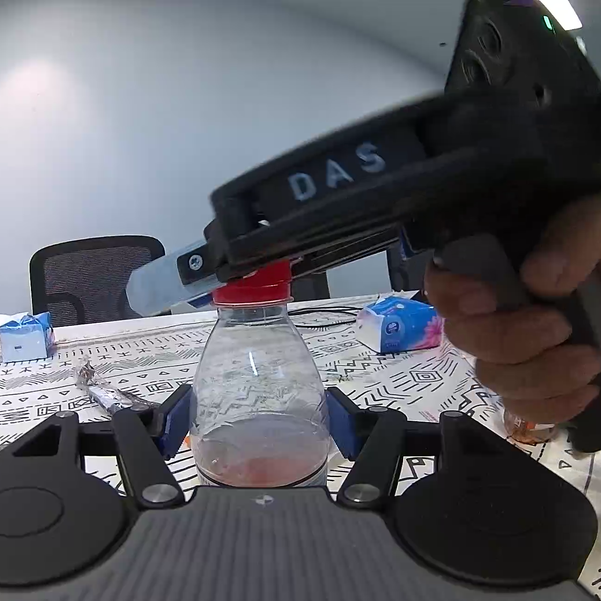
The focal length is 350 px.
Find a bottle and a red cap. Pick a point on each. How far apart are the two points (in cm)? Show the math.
Bottle: pixel (260, 420), depth ≈ 10.9 cm
Red cap: pixel (268, 286), depth ≈ 11.2 cm
Difference in the image plane ≈ 4.4 cm
Depth difference = 11.2 - 10.9 = 0.3 cm
Total distance = √(difference in the image plane² + depth difference²) = √(4.4² + 0.3²) = 4.4 cm
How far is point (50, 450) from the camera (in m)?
0.081
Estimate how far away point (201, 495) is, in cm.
6.1
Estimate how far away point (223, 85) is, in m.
1.935
